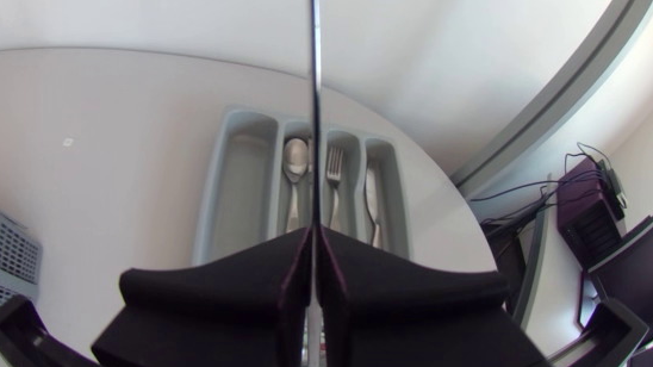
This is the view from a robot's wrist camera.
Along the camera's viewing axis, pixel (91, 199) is 11.0 in out.
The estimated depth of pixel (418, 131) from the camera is 29.3 in.
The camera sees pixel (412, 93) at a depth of 24.5 in.
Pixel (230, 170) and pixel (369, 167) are 9.2 in apart.
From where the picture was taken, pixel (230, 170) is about 15.0 in away.
